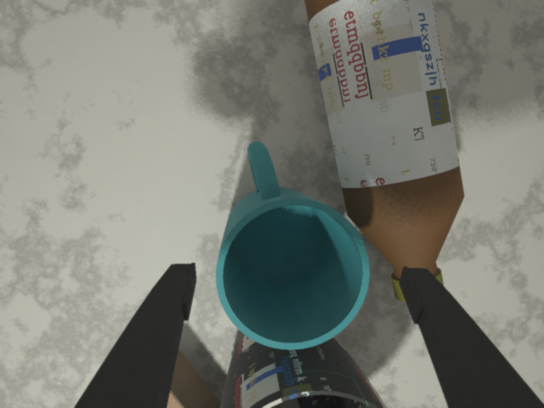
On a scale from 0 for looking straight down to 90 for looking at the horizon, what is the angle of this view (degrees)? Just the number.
8

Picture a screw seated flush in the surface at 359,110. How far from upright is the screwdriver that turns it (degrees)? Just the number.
44

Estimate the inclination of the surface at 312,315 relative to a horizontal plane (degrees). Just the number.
90

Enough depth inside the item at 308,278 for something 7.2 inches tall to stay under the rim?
No

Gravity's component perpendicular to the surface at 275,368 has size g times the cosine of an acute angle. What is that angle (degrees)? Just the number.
88

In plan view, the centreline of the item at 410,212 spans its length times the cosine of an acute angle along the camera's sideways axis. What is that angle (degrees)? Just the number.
77

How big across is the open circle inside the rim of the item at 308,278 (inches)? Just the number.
2.5

